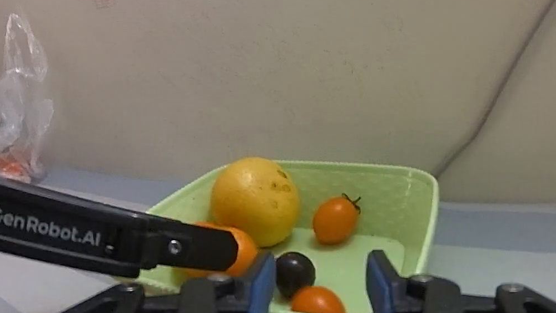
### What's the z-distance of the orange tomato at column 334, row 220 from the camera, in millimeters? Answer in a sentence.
The orange tomato at column 334, row 220 lies at roughly 288 mm from the camera.

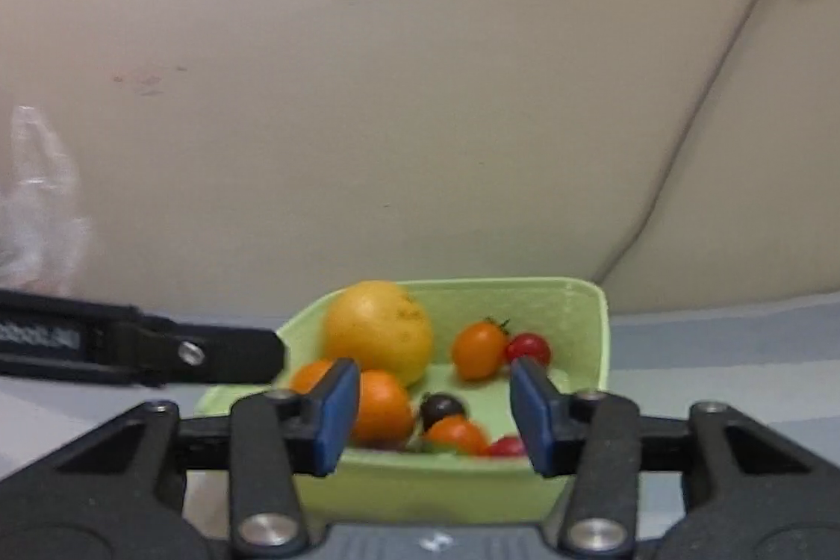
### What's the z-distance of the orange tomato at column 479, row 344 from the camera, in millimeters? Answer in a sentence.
The orange tomato at column 479, row 344 lies at roughly 309 mm from the camera.

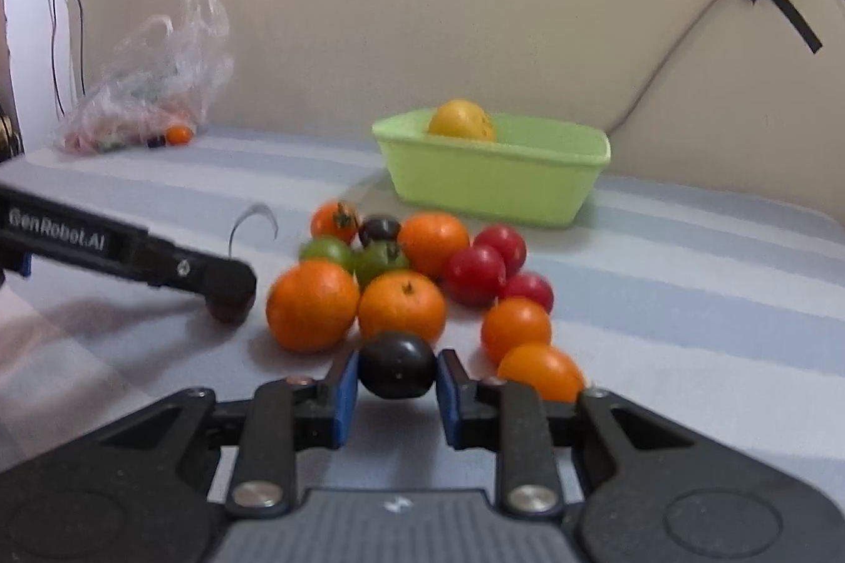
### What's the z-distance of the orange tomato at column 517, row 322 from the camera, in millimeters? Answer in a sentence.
The orange tomato at column 517, row 322 lies at roughly 179 mm from the camera.

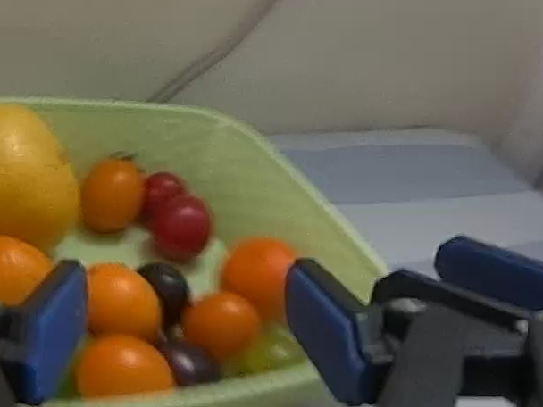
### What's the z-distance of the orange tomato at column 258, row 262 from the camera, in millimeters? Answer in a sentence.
The orange tomato at column 258, row 262 lies at roughly 259 mm from the camera.

